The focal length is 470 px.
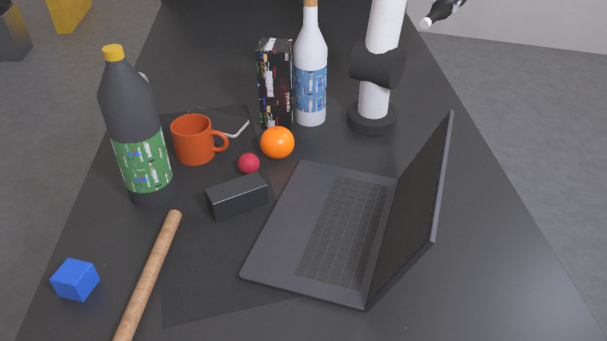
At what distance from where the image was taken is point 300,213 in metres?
0.893

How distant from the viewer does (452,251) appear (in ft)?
2.732

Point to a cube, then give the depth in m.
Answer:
(74, 280), 0.744 m

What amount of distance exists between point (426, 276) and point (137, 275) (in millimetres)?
486

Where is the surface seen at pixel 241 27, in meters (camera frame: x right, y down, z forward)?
(-0.206, -0.477, 1.577)

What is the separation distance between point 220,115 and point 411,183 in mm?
530

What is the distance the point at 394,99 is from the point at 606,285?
4.139ft

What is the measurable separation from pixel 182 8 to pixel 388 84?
1011 mm

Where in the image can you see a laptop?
(351, 228)

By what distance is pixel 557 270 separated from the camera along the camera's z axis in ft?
2.617

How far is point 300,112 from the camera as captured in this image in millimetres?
1120

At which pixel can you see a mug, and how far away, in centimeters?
[195, 144], 98.9 centimeters

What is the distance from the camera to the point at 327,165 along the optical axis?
1.001 meters

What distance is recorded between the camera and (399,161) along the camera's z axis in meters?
1.030

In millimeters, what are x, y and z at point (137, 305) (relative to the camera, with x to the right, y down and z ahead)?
(-251, 204, 731)

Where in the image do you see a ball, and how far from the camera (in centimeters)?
(248, 163), 97.0 centimeters

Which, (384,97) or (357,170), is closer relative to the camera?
(357,170)

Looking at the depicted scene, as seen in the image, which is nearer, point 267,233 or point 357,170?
point 267,233

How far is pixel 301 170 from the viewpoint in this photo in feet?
3.244

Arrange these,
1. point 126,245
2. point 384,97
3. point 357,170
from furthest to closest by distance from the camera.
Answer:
point 384,97
point 357,170
point 126,245

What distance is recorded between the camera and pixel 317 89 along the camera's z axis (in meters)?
1.072
